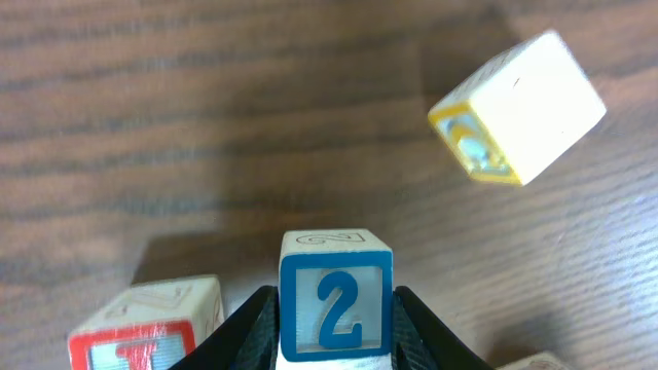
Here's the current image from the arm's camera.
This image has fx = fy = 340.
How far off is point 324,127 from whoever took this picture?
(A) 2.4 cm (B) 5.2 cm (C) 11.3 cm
C
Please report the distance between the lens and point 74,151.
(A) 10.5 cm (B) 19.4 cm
A
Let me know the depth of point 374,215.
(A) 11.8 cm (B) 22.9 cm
A
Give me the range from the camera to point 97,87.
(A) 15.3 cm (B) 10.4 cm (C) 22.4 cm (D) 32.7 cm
B
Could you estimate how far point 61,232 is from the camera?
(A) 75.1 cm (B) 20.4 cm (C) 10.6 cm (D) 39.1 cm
C
